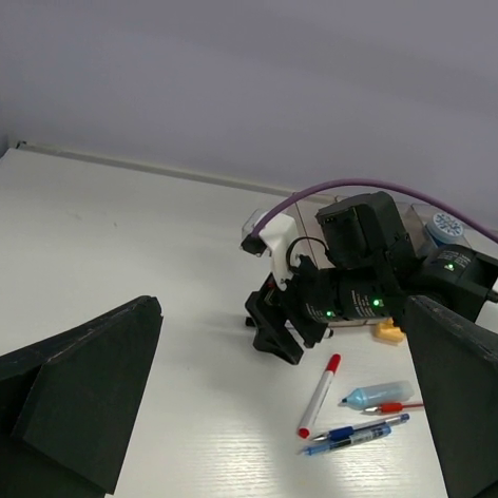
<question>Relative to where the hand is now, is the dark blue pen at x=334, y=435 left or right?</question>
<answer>Right</answer>
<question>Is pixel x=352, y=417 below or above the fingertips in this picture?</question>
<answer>Below</answer>
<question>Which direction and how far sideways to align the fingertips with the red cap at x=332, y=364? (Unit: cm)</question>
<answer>5.2 centimeters right</answer>
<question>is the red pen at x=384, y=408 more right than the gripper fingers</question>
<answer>Yes</answer>
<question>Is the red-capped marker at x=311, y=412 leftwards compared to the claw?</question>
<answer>No</answer>
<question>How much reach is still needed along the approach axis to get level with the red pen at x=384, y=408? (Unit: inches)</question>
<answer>3.8 inches</answer>
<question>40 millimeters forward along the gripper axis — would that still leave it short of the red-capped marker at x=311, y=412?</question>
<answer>Yes</answer>
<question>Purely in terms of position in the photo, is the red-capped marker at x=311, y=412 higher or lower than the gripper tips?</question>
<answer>Lower</answer>
